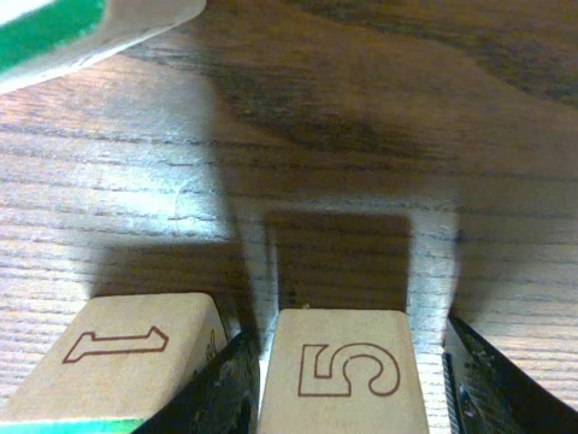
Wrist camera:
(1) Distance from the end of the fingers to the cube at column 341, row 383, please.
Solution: About 0.9 in
